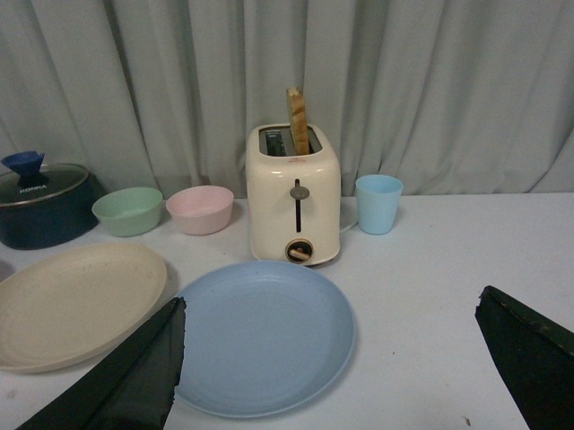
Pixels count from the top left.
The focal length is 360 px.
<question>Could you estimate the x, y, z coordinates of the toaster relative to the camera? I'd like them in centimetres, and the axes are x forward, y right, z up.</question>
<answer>(45.1, 0.8, 3.7)</answer>
